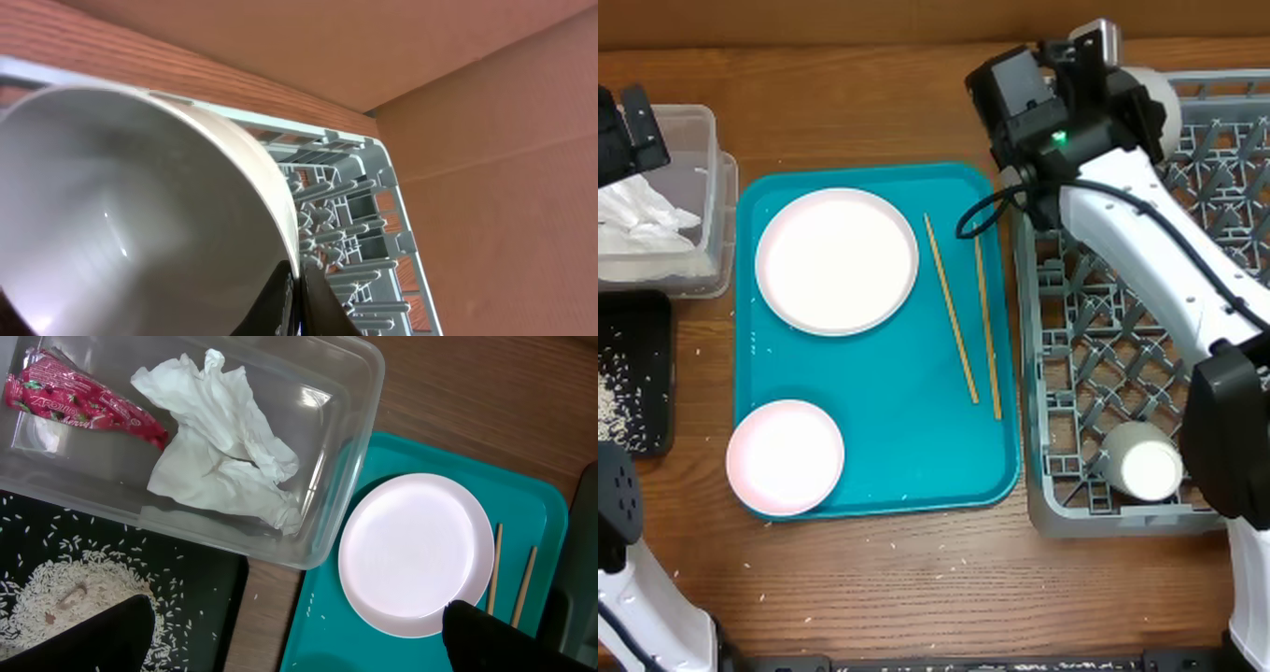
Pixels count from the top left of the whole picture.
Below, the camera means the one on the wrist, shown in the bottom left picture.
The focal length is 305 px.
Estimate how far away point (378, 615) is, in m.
0.352
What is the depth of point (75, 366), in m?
0.290
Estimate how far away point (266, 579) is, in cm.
34.0
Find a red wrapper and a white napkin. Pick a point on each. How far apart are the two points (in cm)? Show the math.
Red wrapper: pixel (75, 400), depth ≈ 27.7 cm
White napkin: pixel (219, 439), depth ≈ 28.0 cm
Difference across the image ≈ 13.8 cm
Depth difference = 28.0 - 27.7 = 0.3 cm
Total distance = sqrt(difference across the image^2 + depth difference^2) = sqrt(13.8^2 + 0.3^2) = 13.8 cm
